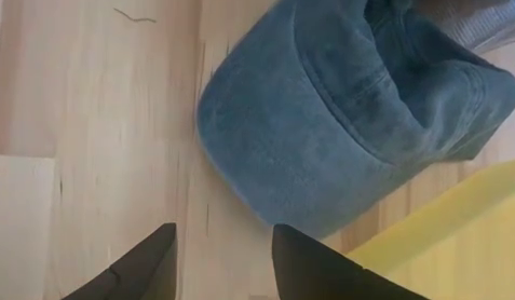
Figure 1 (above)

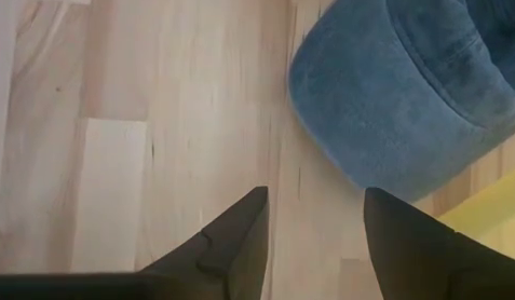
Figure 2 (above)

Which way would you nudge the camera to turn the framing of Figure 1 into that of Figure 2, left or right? left
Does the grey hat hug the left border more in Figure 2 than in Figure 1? no
